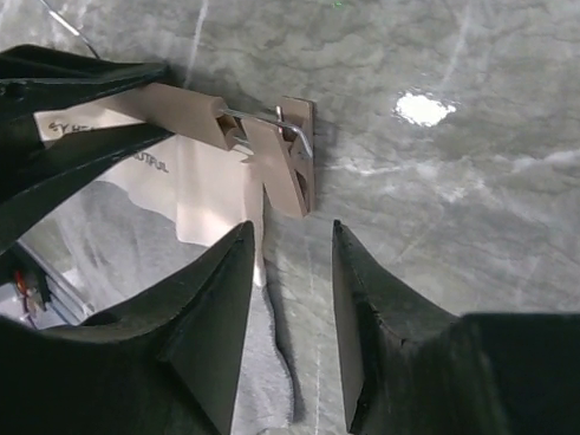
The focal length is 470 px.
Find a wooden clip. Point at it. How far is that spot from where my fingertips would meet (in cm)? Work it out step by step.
Where the fingertips would meet: at (291, 233), depth ≈ 14.9 cm
Wooden clip: at (287, 166), depth ≈ 20.3 cm
Forward = object depth − fingertip depth = 20.3 − 14.9 = 5.4 cm
Right of the fingertips ≈ -0.3 cm
Down from the fingertips ≈ -2.3 cm
Total distance = √(forward² + right² + down²) = √(5.4² + (-0.3)² + (-2.3)²) = 5.9 cm
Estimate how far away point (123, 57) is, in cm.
29.2
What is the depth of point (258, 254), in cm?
26.2
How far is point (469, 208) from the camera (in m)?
0.17
